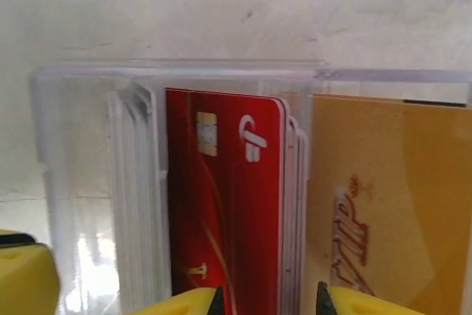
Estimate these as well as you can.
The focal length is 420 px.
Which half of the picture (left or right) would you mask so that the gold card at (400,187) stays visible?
left
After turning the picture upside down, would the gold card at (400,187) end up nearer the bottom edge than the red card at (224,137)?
no
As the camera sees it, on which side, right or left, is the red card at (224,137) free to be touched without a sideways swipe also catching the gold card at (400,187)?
left
